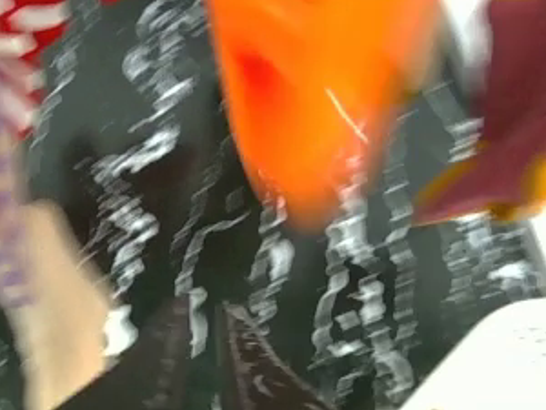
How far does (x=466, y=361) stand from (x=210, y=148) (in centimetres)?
24.5

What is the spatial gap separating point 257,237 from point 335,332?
0.288 ft

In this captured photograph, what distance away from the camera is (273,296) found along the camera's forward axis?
0.503 m

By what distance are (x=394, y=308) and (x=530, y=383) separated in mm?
105

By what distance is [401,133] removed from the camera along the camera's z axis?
0.591 m

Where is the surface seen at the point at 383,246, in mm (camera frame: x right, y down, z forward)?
(82, 32, 540)

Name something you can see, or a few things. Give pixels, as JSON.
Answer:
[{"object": "big orange clip", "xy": [306, 20]}]

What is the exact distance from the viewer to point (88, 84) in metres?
0.547

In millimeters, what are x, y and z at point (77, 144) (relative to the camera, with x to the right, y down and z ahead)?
(-146, -45, 521)

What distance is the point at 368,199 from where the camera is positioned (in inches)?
21.90

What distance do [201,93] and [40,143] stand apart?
13.2 centimetres

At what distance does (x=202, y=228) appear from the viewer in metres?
0.514

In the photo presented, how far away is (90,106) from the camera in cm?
53.8

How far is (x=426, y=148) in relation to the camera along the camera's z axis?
0.590m

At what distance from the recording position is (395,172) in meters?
0.572
